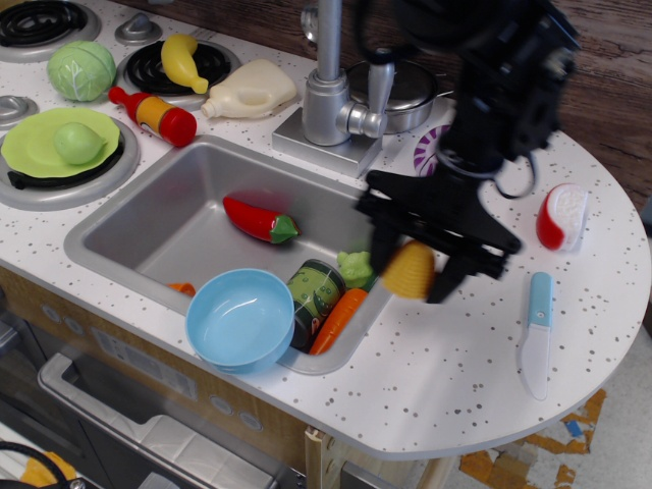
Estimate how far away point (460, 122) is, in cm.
32.2
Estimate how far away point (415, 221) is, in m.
0.385
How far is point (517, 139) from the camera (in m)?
0.307
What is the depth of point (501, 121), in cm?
30.3
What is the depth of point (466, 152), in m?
0.326
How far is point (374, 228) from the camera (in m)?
0.385
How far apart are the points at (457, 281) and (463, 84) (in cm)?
12.3
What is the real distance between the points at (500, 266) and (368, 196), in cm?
9.1
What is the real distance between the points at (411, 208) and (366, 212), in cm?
3.5
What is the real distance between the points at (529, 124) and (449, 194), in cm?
6.1
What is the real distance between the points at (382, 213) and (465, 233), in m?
0.051
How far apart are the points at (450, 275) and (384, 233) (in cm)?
4.8
